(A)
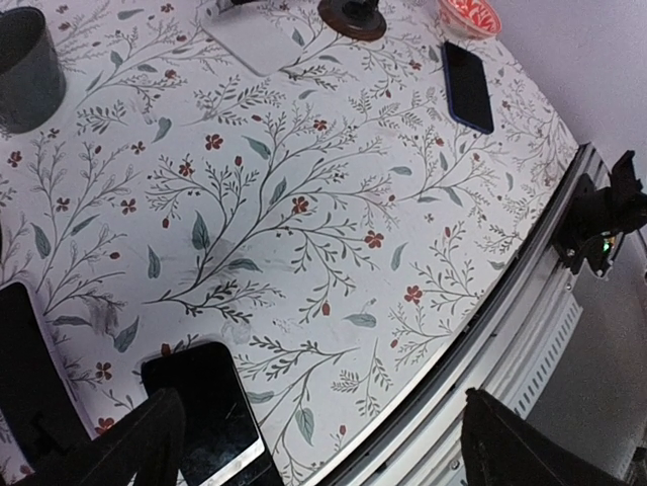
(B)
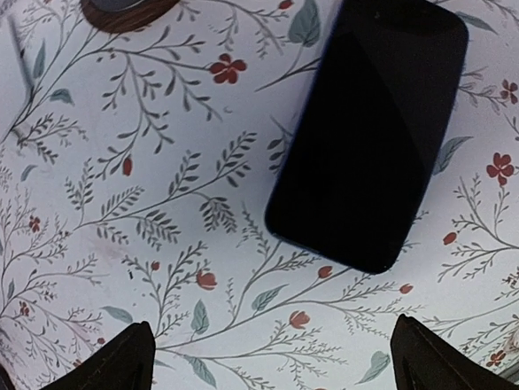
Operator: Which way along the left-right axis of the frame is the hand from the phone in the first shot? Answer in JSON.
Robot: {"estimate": "left"}
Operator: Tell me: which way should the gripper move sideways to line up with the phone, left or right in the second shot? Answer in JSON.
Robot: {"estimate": "right"}
